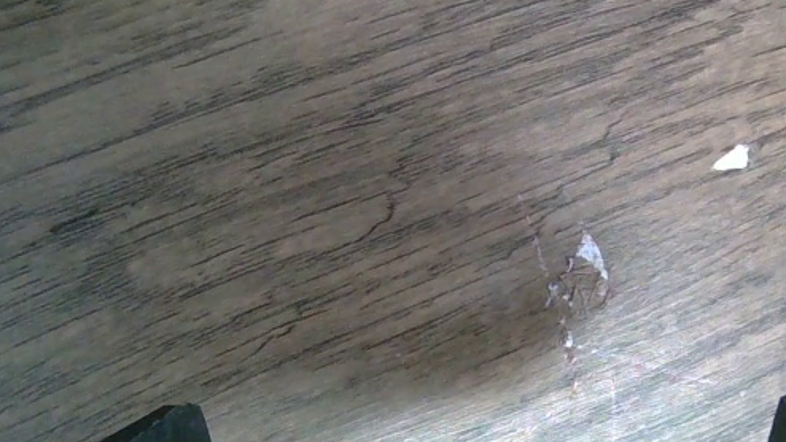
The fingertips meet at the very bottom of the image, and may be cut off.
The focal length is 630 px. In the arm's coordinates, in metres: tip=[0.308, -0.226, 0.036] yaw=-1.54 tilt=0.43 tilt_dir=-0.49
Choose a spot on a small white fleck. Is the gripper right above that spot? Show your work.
Small white fleck: pixel (737, 159)
Where the gripper would land: (459, 380)
Offset right in the picture ~ 0.059 m
Offset up in the picture ~ 0.042 m
Picture right, in the arm's axes = (cos(yaw), sin(yaw)) = (cos(-1.54), sin(-1.54)) = (0.031, -1.000)
Picture up, in the arm's axes = (-sin(yaw), cos(yaw)) = (1.000, 0.031)
Move = offset right * picture right + offset up * picture up = 0.059 * (0.031, -1.000) + 0.042 * (1.000, 0.031) = (0.044, -0.058) m
Goal = tip + move = (0.308, -0.226) + (0.044, -0.058) = (0.352, -0.284) m
Length of the move = sqrt(0.044**2 + (-0.058)**2) = 0.073 m
Lined up (within 0.02 m)? 0.073 >= 0.02, so no
